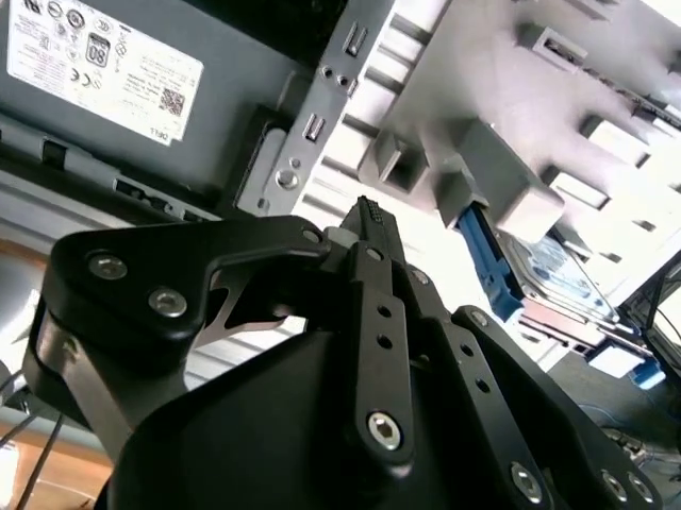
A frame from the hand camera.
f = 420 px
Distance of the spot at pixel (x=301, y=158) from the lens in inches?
Close to 7.3 in.

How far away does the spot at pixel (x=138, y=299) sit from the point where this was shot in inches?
2.8 in or so.

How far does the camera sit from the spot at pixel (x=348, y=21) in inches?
6.1 in from the camera.

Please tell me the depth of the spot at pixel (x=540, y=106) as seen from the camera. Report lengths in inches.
12.8 in or so.

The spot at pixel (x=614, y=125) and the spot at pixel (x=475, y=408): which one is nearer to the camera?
It's the spot at pixel (x=475, y=408).

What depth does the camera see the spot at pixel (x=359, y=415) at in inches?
2.5 in or so.

